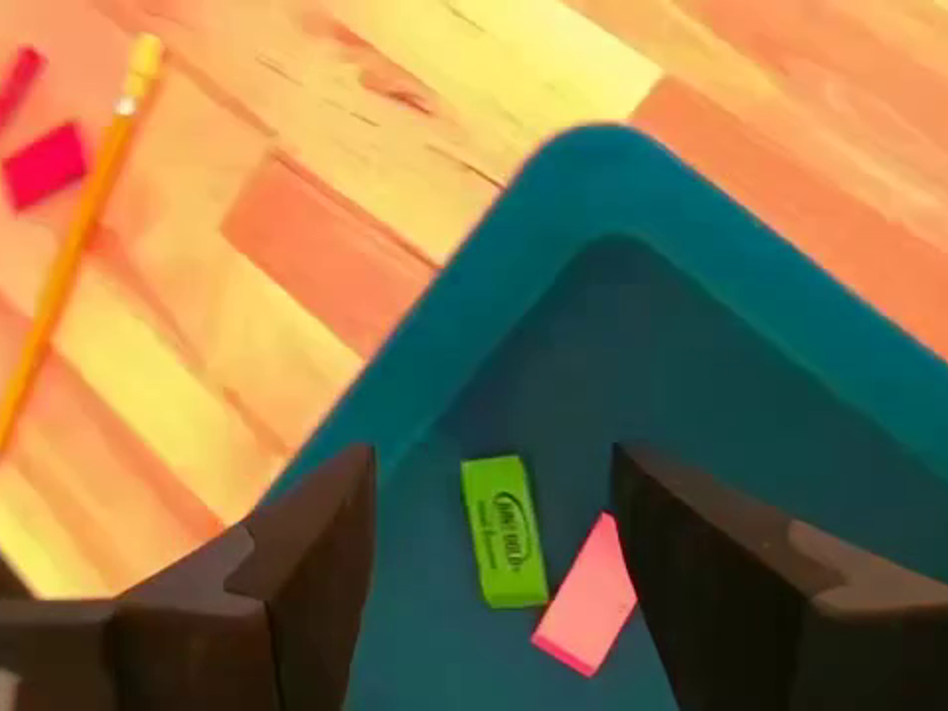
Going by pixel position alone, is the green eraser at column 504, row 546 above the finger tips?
no
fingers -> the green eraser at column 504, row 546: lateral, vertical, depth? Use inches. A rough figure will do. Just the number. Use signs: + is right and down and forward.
[0, 3, 3]
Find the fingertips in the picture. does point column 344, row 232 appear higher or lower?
higher
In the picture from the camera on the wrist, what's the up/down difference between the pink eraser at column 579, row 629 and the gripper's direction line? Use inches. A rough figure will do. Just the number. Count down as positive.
4
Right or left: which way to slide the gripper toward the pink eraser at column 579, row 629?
right
